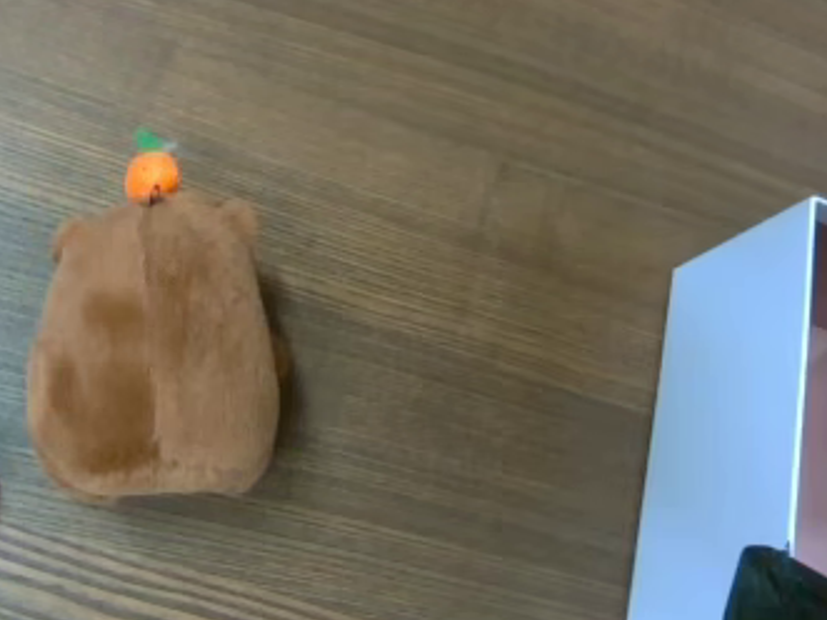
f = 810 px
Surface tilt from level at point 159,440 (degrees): 32
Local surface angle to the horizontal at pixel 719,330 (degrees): 88
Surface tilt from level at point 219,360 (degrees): 17
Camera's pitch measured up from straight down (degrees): 25
